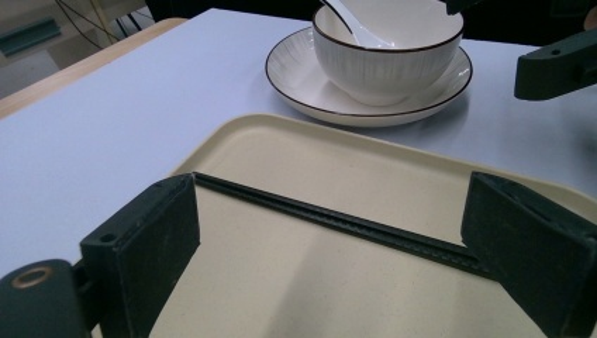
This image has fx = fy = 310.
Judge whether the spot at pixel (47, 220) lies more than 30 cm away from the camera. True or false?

false

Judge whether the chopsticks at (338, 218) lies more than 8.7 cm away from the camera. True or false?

true

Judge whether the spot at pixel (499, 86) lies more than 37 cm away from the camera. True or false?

false

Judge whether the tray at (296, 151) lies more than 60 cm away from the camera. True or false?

false

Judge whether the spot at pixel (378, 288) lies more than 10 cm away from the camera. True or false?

true

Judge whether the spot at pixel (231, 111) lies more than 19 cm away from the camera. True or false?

true

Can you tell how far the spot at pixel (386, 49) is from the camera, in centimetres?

about 19.4 cm

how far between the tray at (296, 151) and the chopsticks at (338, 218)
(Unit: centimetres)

about 7.0 cm

